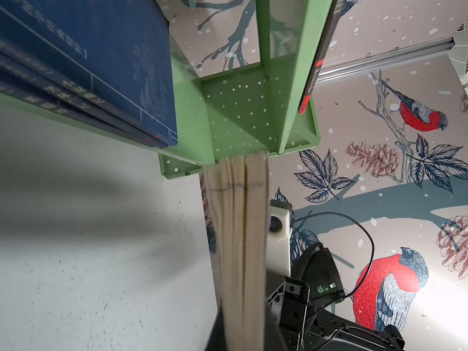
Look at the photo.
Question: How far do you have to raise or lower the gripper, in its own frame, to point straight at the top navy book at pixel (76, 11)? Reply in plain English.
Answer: The gripper's vertical error to the top navy book at pixel (76, 11), expressed in its own frame, is 10.0 cm up.

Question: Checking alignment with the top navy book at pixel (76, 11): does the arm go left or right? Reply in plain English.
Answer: From the hand's current position, the top navy book at pixel (76, 11) is to the left.

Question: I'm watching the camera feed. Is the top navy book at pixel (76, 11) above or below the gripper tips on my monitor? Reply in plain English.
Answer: The top navy book at pixel (76, 11) appears above the gripper tips in the photo.

